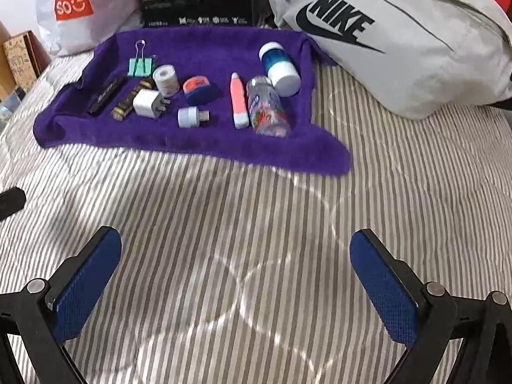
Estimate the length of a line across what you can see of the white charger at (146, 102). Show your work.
Physical size ~ 4.1 cm
Opposite edges: (132, 102), (165, 104)
Size in pixels = sqrt((165 - 132)**2 + (104 - 102)**2) = 33 px
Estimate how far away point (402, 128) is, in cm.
29.0
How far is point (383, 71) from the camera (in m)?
0.273
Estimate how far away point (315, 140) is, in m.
0.243
